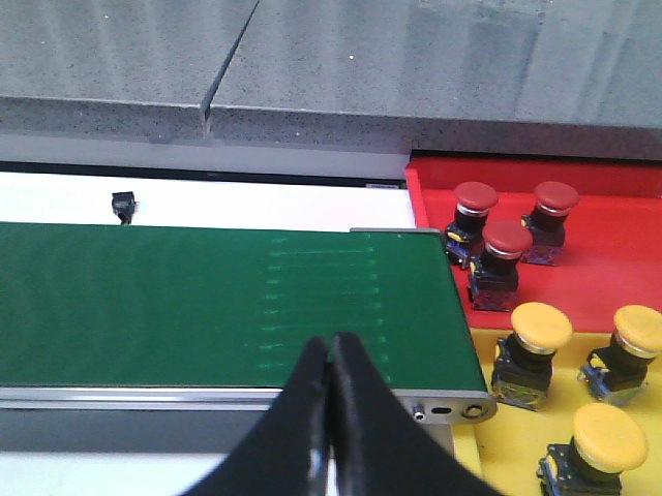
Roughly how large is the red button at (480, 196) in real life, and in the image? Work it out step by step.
Actual size ≈ 3.5 cm
Opposite edges: (456, 196), (497, 196)
Size in the image = 497 − 456 = 41 px
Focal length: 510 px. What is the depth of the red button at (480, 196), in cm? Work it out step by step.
Distance from the camera = focal length × actual size / size in the image = 510 × 3.5 / 41 = 43.5 cm
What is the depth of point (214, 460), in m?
0.34
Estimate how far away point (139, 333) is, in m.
0.33
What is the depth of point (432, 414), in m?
0.30
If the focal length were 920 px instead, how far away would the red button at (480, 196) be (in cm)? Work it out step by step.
Distance from the camera = focal length × actual size / size in the image = 920 × 3.5 / 41 = 78.5 cm
